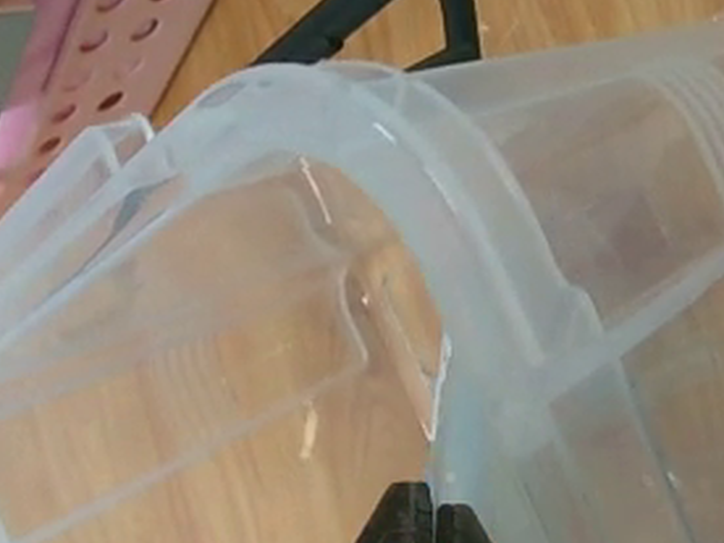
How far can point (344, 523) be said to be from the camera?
323 mm

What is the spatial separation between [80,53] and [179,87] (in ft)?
0.169

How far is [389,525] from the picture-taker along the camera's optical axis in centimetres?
12.2

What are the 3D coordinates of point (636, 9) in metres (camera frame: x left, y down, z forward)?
(-0.054, -0.051, 0.202)

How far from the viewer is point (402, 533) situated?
118mm

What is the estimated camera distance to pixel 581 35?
0.213 m

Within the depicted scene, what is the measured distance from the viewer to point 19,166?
0.291 m

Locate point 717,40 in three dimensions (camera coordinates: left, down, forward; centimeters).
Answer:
(-5.4, -3.5, 15.5)

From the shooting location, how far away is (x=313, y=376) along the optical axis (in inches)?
12.18

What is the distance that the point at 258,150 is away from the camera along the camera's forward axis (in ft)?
0.373

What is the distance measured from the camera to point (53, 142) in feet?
0.973

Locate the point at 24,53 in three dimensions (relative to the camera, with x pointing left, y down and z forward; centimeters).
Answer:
(7.5, -4.8, 24.1)

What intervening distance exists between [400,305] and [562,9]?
9.2 centimetres

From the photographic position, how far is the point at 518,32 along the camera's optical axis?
0.224 metres
